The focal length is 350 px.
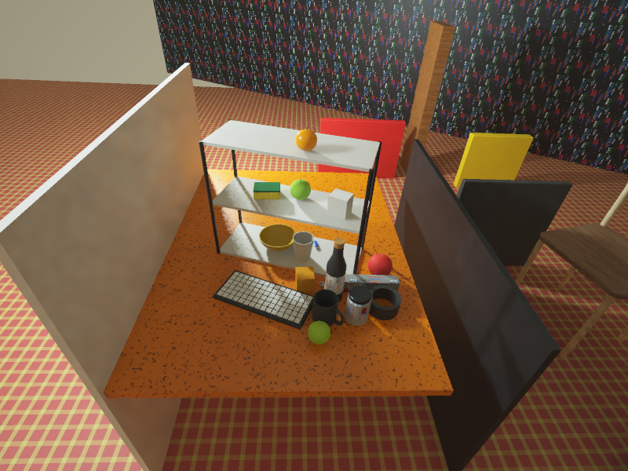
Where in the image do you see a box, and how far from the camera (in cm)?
(370, 281), 112.4 cm

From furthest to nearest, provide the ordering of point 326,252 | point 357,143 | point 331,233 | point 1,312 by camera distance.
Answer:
point 1,312, point 331,233, point 326,252, point 357,143

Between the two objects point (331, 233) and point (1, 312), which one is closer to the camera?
point (331, 233)

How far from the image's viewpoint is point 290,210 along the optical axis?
112.0 cm

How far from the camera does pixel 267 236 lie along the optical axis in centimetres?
131.7

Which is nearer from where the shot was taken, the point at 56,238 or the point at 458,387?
the point at 56,238

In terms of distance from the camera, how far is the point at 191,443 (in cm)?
131.5

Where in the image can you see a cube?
[304,279]

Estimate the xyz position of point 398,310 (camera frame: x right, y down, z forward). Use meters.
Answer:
(0.259, 0.230, 1.067)

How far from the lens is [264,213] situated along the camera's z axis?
110.6 centimetres

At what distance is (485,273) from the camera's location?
1.060 m

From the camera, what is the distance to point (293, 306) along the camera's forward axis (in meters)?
1.066

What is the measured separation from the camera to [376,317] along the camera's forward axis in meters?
1.063

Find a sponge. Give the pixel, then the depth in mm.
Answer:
(267, 191), 1146 mm

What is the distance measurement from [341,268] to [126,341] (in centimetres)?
63.5

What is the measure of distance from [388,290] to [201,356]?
0.586 meters

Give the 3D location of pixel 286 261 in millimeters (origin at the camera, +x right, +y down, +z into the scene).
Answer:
(-99, 91, 1239)

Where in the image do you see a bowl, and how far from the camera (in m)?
(277, 237), 1.334 m

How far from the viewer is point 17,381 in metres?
1.472

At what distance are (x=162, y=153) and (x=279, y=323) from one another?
0.707 metres

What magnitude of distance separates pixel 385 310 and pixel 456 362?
16.83 inches
